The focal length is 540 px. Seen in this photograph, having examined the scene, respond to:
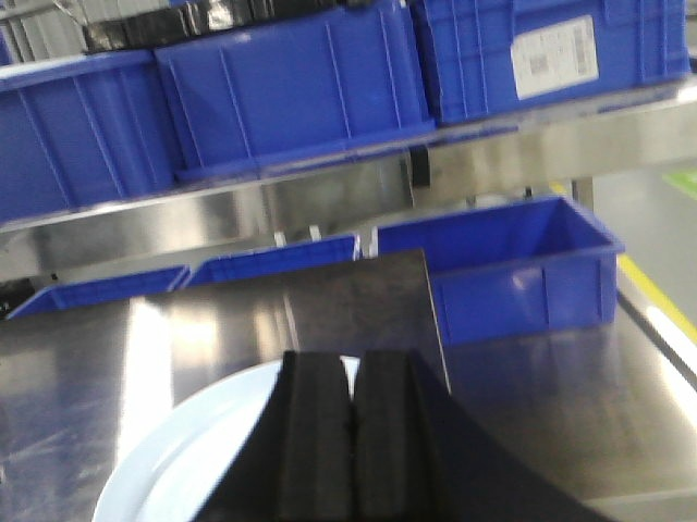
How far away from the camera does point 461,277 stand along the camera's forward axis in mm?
1072

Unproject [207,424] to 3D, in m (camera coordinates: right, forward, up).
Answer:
(-0.085, 0.331, -0.109)

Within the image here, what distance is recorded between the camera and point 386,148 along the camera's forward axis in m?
0.597

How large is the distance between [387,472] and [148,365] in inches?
16.52

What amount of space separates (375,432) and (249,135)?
23.41 inches

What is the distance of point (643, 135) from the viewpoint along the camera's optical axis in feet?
1.707

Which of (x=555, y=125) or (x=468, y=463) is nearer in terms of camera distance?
(x=468, y=463)

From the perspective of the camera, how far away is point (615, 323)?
110.5cm

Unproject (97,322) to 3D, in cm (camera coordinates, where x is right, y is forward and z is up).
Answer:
(-26.4, 57.8, -8.2)

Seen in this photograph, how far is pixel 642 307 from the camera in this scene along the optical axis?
110.8 cm

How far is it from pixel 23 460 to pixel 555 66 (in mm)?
602

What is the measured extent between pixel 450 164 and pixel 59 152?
0.416 m

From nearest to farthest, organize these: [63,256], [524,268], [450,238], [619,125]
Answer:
[619,125] < [63,256] < [524,268] < [450,238]

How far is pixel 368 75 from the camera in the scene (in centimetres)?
61.8

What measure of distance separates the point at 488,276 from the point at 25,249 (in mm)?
785

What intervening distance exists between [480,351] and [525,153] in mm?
673

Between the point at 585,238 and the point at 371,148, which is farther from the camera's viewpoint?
the point at 585,238

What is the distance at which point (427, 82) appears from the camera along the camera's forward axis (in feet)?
2.089

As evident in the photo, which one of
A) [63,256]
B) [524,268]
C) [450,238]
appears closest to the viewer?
[63,256]

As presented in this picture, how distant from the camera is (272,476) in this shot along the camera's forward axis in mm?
80

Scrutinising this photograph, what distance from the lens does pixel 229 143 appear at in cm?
65.6

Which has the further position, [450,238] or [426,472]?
[450,238]

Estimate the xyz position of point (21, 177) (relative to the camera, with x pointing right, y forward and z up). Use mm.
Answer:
(-361, 607, 74)
